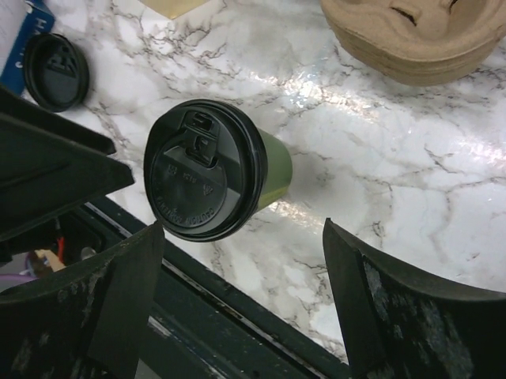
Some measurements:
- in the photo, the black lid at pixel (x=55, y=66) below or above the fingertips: above
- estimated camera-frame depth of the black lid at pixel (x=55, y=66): 387 mm
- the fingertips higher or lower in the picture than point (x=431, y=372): higher
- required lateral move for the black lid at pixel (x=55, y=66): left
